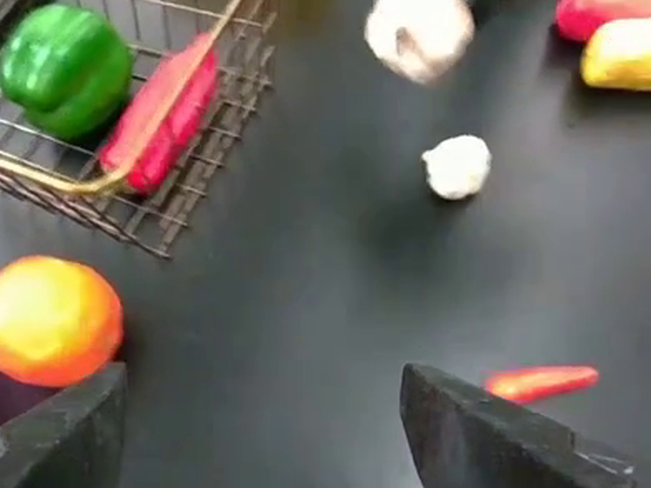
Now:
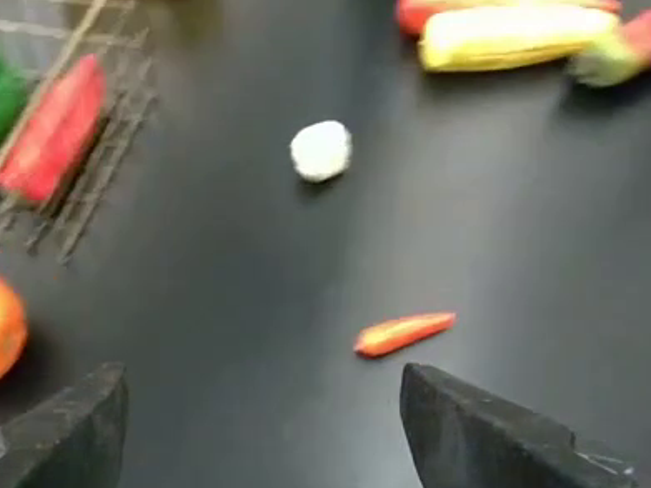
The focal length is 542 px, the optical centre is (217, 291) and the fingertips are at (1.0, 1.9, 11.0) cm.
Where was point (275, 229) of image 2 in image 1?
[396, 246]
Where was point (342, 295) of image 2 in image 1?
[464, 327]
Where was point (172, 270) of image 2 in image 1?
[280, 279]
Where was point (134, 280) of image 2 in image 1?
[238, 285]
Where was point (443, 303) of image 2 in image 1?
[581, 350]
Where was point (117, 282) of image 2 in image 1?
[220, 285]
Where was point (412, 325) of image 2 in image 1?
[549, 378]
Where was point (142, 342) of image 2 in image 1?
[244, 354]
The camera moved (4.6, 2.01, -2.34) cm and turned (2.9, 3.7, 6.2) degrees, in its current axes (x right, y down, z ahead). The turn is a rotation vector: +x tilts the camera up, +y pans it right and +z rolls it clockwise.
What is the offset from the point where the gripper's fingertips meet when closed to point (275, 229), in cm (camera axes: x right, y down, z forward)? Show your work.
In image 1: (396, 246)
Lens distortion: small
With the camera's turn undone = (396, 246) rotated by (-2.9, -3.7, -6.2) degrees = (353, 257)
Disparity in x = 353 − 275 = 78 px
Pixels from centre = 353 − 217 = 136 px
Depth = (focal length × move right − pixels from centre × move ahead) ÷ disparity = (542 × 4.6 − 136 × (-2.34)) ÷ 78 = (2493.2 − (-318.24)) ÷ 78 = 2811.44 ÷ 78 = 36.0 cm
Right of the camera = (x − centre x) × depth ÷ focal length = (275 − 217) × 36.0 ÷ 542 = 3.9 cm
Down from the camera = (y − centre y) × depth ÷ focal length = (229 − 291) × 36.0 ÷ 542 = -4.1 cm
From the fingertips = (right, down, depth) − fingertips = (3.9, -4.1, 36.0) − (1.0, 1.9, 11.0) = (2.9, -6.0, 25.0) cm
Is that point where the fingertips would close? no
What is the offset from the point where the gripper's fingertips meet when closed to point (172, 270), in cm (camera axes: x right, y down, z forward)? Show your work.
In image 1: (280, 279)
Lens distortion: small
With the camera's turn undone = (280, 279) rotated by (-2.9, -3.7, -6.2) degrees = (245, 302)
Disparity in x = 245 − 172 = 73 px
Pixels from centre = 245 − 217 = 28 px
Depth = (focal length × move right − pixels from centre × move ahead) ÷ disparity = (542 × 4.6 − 28 × (-2.34)) ÷ 73 = (2493.2 − (-65.52)) ÷ 73 = 2558.72 ÷ 73 = 35.1 cm
Right of the camera = (x − centre x) × depth ÷ focal length = (172 − 217) × 35.1 ÷ 542 = -2.9 cm
Down from the camera = (y − centre y) × depth ÷ focal length = (270 − 291) × 35.1 ÷ 542 = -1.4 cm
From the fingertips = (right, down, depth) − fingertips = (-2.9, -1.4, 35.1) − (1.0, 1.9, 11.0) = (-3.9, -3.3, 24.1) cm
Is that point where the fingertips would close? no
